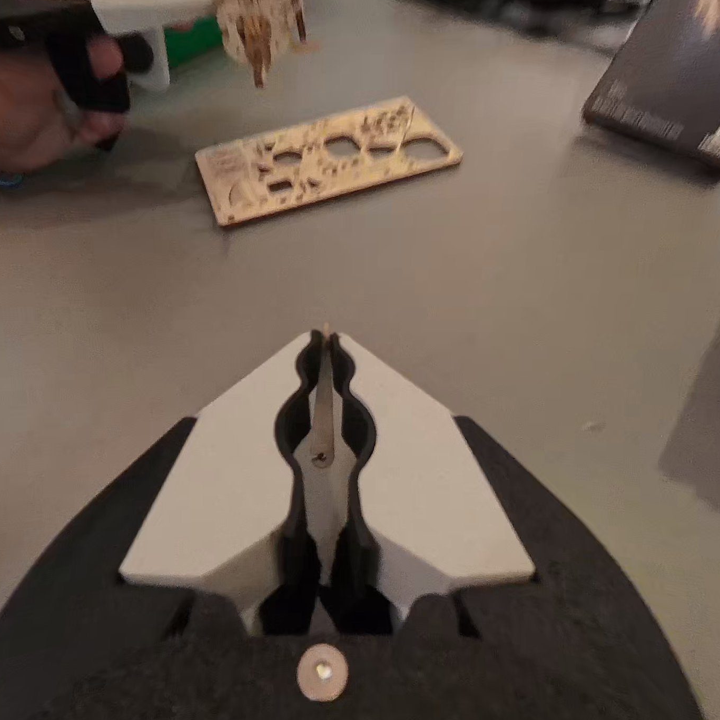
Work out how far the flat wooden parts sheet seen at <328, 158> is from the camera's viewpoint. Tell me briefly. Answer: Approximately 296 mm.
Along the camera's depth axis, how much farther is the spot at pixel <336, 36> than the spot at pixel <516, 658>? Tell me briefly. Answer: by 365 mm
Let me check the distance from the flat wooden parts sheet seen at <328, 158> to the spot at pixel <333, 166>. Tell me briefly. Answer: Looks like 11 mm.
